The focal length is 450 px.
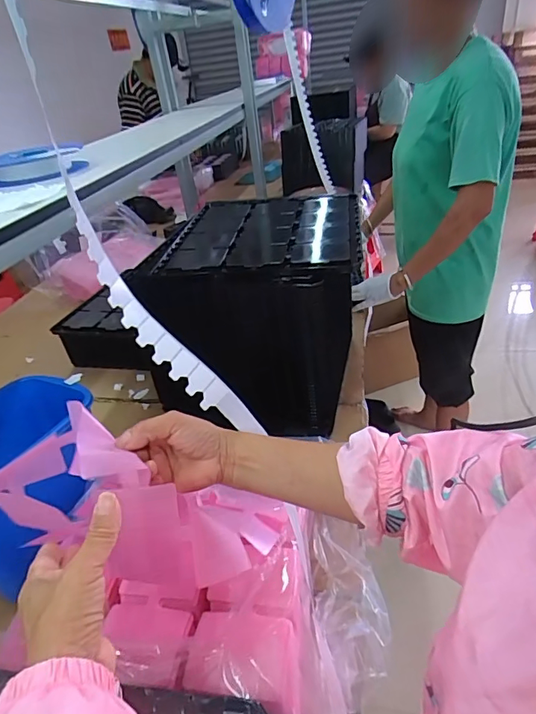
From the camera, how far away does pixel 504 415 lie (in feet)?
7.48

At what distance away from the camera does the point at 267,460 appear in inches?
16.24

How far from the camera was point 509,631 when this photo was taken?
21.7 cm

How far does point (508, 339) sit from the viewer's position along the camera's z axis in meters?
2.38

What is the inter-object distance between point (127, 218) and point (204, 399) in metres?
1.45

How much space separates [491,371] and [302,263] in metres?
2.01

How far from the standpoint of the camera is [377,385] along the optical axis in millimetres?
2096

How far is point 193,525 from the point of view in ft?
1.44

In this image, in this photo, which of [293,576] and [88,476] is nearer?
[88,476]

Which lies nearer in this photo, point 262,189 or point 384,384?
point 384,384

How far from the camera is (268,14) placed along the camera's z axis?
3.606ft

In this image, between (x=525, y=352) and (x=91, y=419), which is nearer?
(x=91, y=419)

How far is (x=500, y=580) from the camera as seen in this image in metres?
0.25

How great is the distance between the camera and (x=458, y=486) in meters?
0.33

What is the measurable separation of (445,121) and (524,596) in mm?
1081

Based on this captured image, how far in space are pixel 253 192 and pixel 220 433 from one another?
7.538 ft

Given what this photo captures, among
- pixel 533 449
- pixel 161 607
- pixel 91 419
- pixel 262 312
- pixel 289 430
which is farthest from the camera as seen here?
pixel 289 430

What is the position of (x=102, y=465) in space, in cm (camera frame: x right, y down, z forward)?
(-13.5, 8.8, 36.8)

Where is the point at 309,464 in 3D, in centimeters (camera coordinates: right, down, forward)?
(3.7, 9.5, 40.3)

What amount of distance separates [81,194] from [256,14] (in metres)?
0.68

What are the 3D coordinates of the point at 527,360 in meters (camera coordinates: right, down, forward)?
(1.340, 0.017, 2.344)

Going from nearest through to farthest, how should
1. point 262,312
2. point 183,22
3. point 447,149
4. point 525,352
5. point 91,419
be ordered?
point 91,419
point 262,312
point 447,149
point 183,22
point 525,352

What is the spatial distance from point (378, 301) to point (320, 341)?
40.1 centimetres
